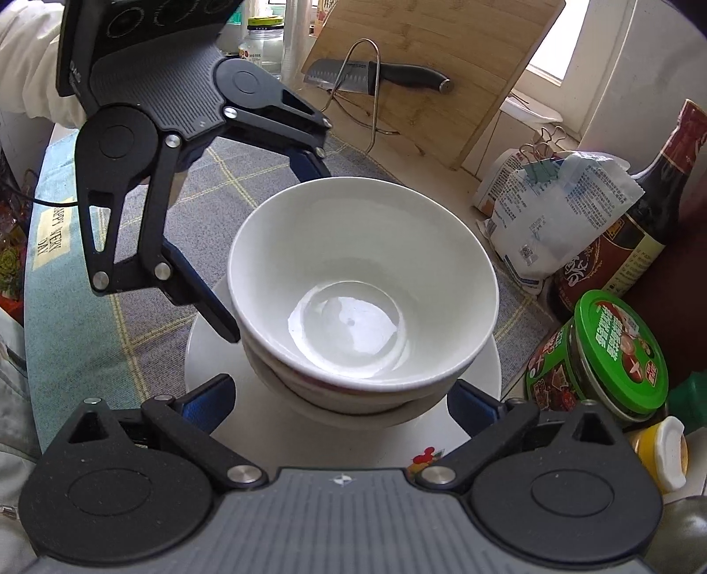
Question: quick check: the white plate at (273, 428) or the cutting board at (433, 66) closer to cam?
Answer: The white plate

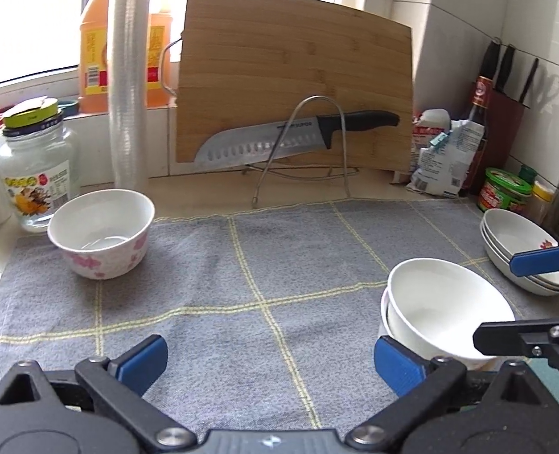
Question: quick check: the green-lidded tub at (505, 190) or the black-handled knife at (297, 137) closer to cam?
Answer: The black-handled knife

